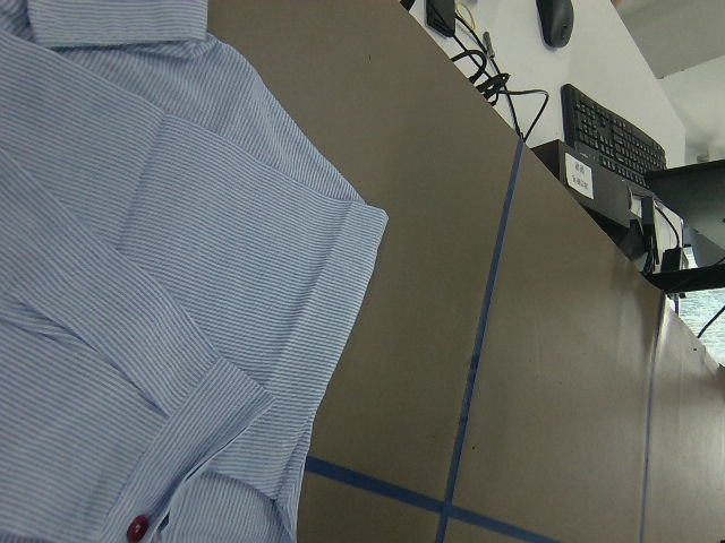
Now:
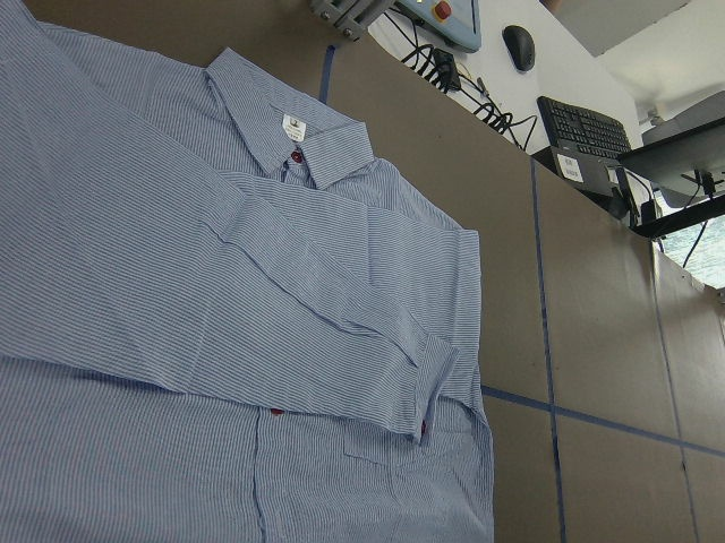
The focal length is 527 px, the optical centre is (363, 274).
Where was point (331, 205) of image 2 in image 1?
[65, 82]
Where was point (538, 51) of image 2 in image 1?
[578, 28]
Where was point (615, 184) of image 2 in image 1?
[637, 217]
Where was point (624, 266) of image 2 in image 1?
[620, 319]
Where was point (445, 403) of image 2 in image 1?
[220, 486]
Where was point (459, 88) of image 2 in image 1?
[451, 34]
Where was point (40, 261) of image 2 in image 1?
out of view
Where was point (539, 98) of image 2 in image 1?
[565, 86]
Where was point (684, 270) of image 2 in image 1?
[698, 342]
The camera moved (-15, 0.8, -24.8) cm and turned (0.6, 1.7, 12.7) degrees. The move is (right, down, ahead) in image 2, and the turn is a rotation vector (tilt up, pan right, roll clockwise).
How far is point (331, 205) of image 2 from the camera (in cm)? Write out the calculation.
In image 1: (65, 82)
Lens distortion: small
Corrected for the turn = (65, 82) rotated by (-0.6, -1.7, -12.7) degrees = (10, 158)
Parallax in x = 10 − 331 = -321 px
Pixels from centre = 10 − 363 = -353 px
Depth = (focal length × move right − pixels from centre × move ahead) / parallax = (527 × (-15) − (-353) × (-24.8)) / (-321) = (-7905 − 8754.4) / (-321) = -16659.4 / (-321) = 51.9 cm
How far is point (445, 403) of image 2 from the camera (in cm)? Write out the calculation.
In image 1: (220, 486)
Lens distortion: small
Corrected for the turn = (220, 486) rotated by (-0.6, -1.7, -12.7) degrees = (254, 522)
Parallax in x = 254 − 445 = -191 px
Pixels from centre = 254 − 363 = -109 px
Depth = (focal length × move right − pixels from centre × move ahead) / parallax = (527 × (-15) − (-109) × (-24.8)) / (-191) = (-7905 − 2703.2) / (-191) = -10608.2 / (-191) = 55.5 cm
